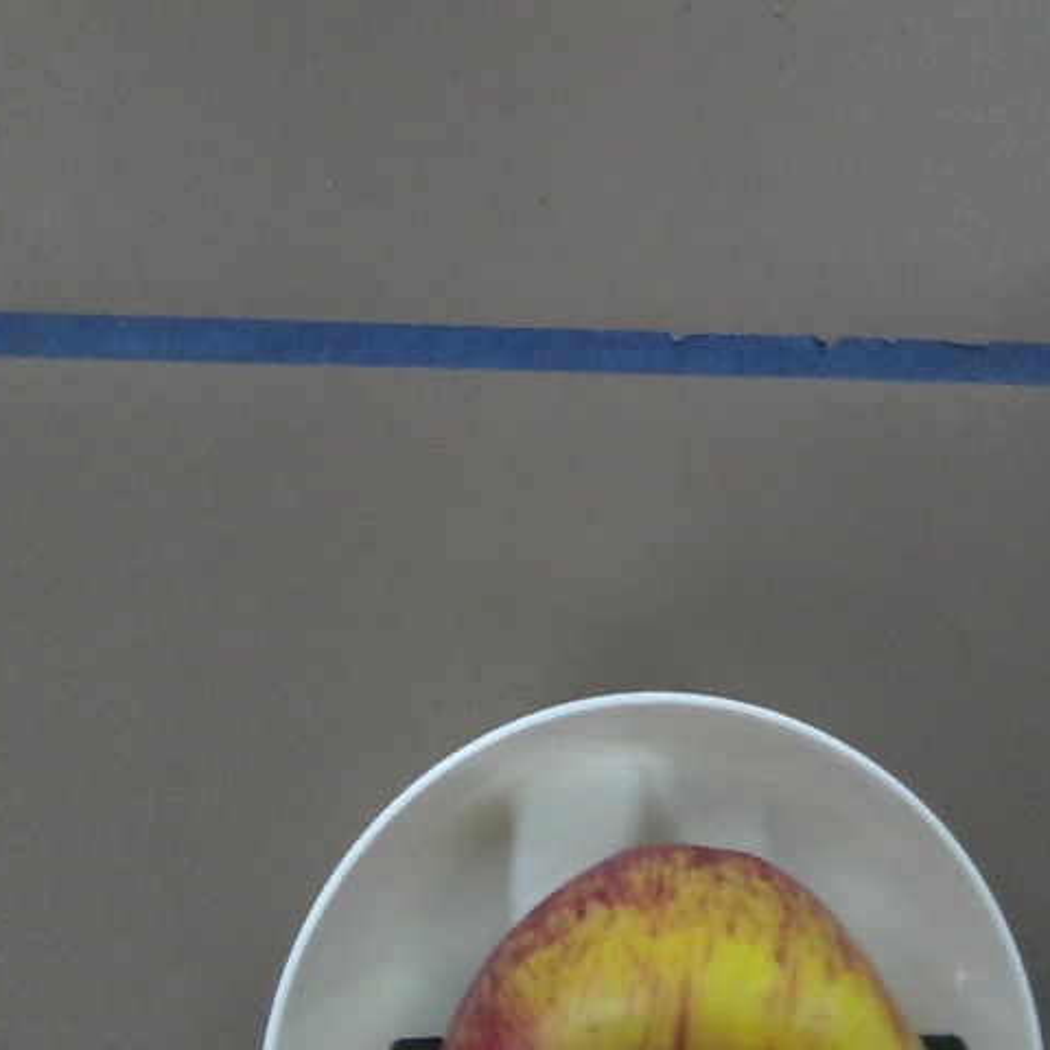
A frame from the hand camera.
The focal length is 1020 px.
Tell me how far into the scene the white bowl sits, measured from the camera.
around 176 millimetres

